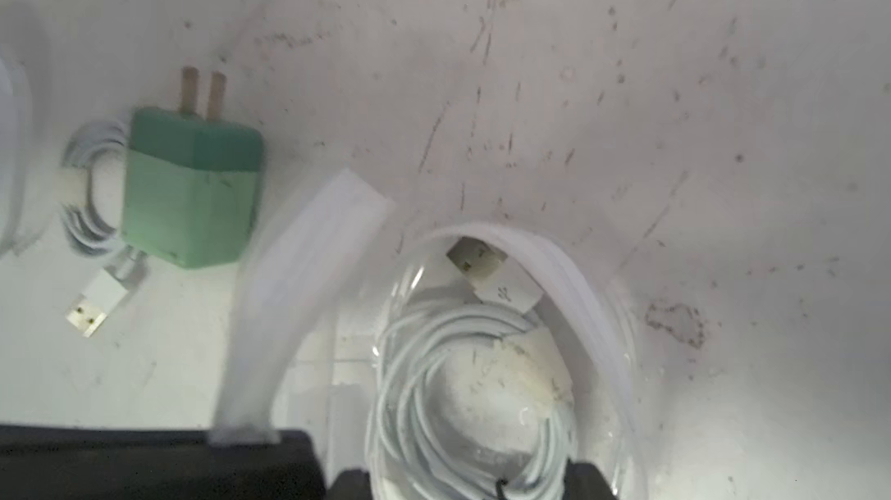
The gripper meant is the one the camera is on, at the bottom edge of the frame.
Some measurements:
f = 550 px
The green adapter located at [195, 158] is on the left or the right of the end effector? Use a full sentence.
To line up with the green adapter located at [195, 158], the gripper must shift left.
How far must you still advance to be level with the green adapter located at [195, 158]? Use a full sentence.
Moving straight along its axis, the tool tip reaches the level of the green adapter located at [195, 158] after 9.9 cm.
